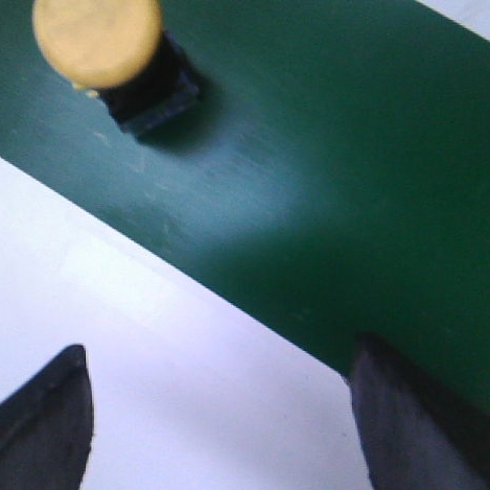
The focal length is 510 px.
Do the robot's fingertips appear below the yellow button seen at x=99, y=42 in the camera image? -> yes
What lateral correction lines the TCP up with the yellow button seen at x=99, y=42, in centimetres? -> 3.6 left
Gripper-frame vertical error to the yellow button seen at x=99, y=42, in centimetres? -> 7.1 up
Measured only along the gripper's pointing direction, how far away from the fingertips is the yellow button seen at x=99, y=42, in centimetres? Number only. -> 5.6
